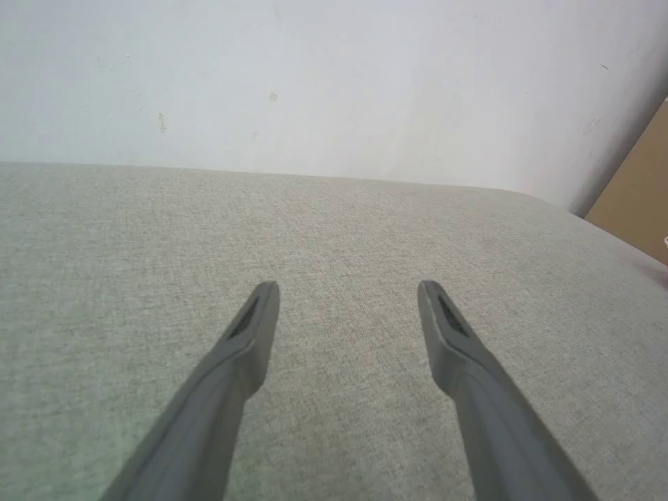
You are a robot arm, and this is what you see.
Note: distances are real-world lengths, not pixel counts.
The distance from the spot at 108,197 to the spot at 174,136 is 27.0cm.
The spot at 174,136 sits 43.5cm from the camera.
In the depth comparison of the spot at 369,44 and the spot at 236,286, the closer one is the spot at 236,286.
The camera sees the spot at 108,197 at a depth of 19.9cm.
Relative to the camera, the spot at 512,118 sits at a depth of 63.9cm.
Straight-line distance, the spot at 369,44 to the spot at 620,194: 76.0cm.
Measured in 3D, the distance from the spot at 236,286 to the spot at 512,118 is 67.8cm.
